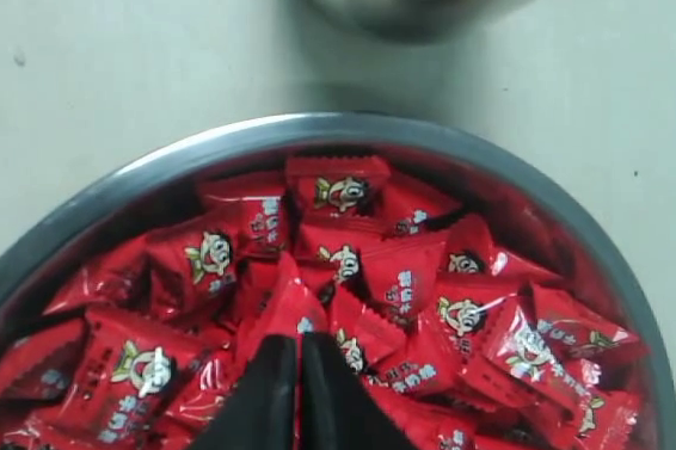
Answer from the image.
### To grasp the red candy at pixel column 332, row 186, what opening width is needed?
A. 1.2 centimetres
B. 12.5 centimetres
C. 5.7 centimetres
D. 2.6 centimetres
D. 2.6 centimetres

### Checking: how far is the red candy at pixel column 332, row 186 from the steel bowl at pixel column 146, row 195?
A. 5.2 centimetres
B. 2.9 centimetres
A. 5.2 centimetres

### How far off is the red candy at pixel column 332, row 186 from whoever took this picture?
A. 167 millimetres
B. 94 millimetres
A. 167 millimetres

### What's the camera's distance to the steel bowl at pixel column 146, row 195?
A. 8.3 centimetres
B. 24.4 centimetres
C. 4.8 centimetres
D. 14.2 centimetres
D. 14.2 centimetres

